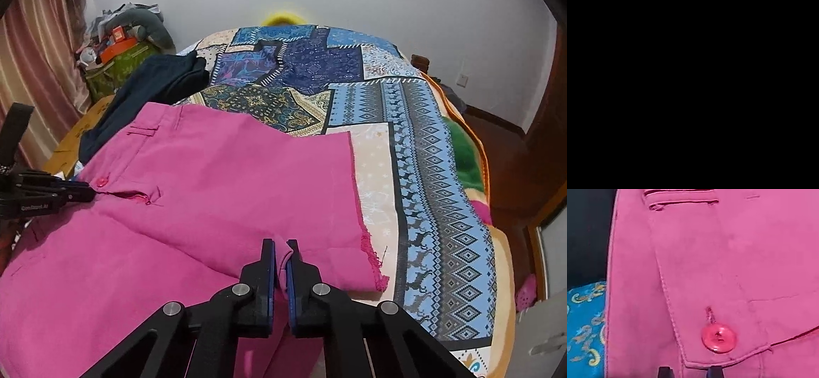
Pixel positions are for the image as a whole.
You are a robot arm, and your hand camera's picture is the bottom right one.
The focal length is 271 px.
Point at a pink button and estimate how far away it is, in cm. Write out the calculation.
Pixel: (718, 337)
Edge pixels: (706, 326), (731, 350)
Span in the image = sqrt((731 - 706)**2 + (350 - 326)**2) = 35 px
Real span ~ 1.5 cm
Depth = focal length * real span / span in the image = 271 * 1.5 / 35 = 11.6 cm
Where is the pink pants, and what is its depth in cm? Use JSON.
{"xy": [818, 254], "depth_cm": 15.5}
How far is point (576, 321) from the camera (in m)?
0.156
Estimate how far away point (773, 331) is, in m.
0.123
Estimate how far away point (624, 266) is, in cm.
12.8
